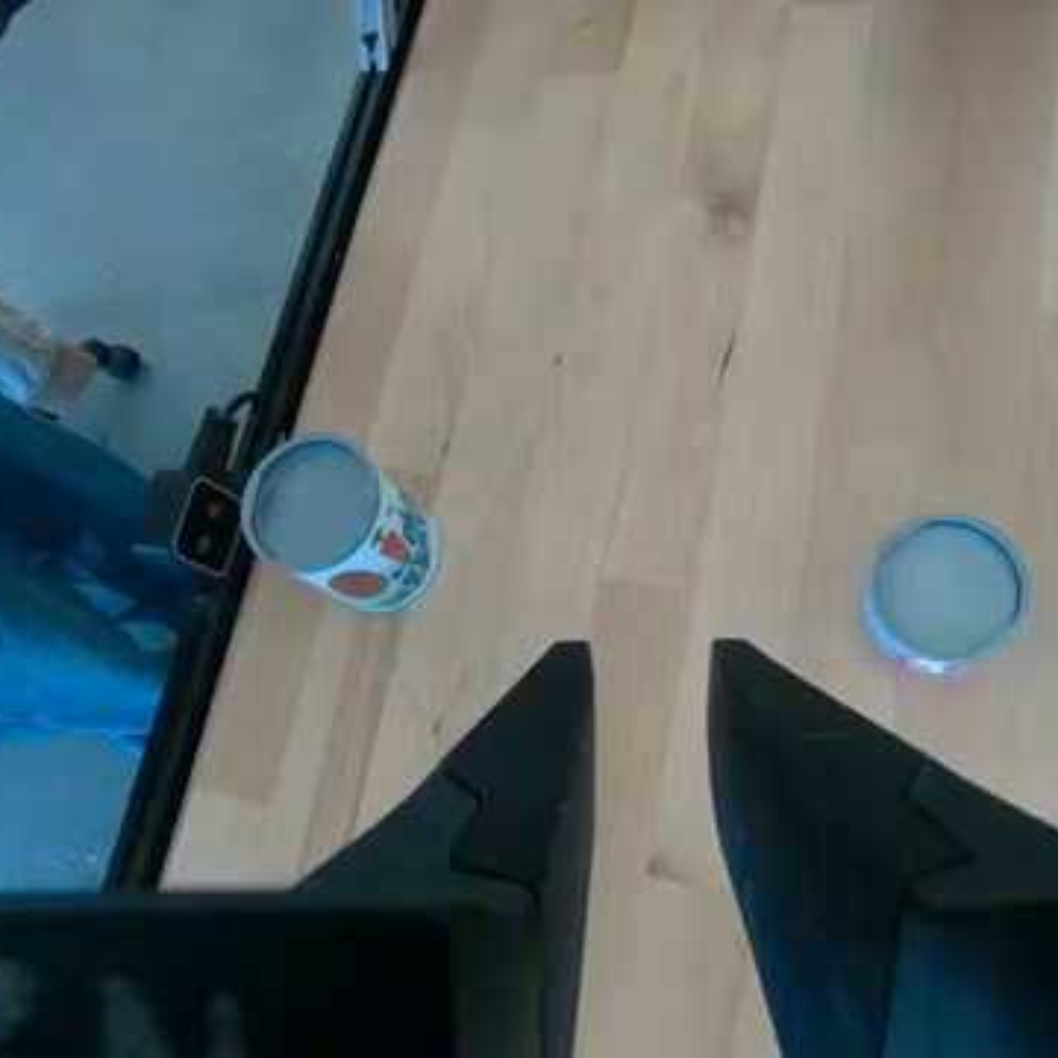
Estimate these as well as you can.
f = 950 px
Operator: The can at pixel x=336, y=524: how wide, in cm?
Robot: That'd be about 5.7 centimeters.
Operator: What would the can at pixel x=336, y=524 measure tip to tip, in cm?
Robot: around 9.8 centimeters
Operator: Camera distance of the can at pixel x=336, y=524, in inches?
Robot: The camera is 16.7 inches from the can at pixel x=336, y=524.
